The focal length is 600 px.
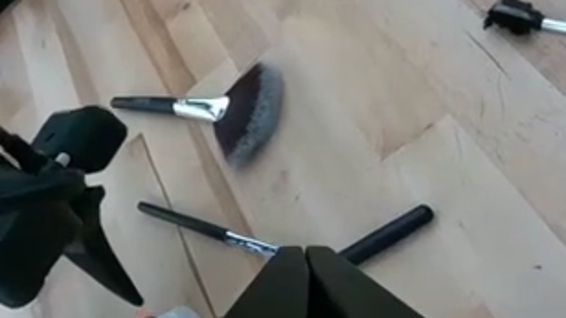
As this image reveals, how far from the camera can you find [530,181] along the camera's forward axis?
28.9 cm

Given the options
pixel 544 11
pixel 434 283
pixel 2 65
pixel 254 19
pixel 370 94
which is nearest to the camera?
pixel 434 283

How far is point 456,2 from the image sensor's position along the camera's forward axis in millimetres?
346

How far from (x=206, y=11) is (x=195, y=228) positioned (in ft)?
0.570

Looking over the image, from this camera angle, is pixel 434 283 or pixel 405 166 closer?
pixel 434 283

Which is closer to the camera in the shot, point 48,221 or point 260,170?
point 48,221

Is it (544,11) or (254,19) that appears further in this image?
(254,19)

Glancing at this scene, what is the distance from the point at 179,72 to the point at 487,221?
25.0cm

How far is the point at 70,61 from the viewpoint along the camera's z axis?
0.518m

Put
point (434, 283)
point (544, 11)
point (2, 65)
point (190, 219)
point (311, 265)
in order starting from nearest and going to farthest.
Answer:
point (311, 265) → point (434, 283) → point (544, 11) → point (190, 219) → point (2, 65)

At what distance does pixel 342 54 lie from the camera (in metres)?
0.373

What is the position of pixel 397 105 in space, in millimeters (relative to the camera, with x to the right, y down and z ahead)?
(64, -30, 340)

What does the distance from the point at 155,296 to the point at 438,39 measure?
232mm

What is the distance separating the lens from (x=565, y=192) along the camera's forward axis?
0.280 metres

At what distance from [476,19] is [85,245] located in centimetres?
24.7

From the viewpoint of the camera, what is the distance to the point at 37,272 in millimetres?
238

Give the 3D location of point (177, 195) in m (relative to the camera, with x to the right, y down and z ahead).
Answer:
(-0.072, 0.025, 0.398)

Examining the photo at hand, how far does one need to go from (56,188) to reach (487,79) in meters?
0.222

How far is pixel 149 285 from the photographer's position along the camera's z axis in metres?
0.381

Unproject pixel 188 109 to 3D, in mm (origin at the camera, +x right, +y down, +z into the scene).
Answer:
(-66, -34, 410)

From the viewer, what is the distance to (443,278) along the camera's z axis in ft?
0.959

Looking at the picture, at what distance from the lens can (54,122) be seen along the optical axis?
333 mm

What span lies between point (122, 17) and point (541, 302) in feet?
1.286
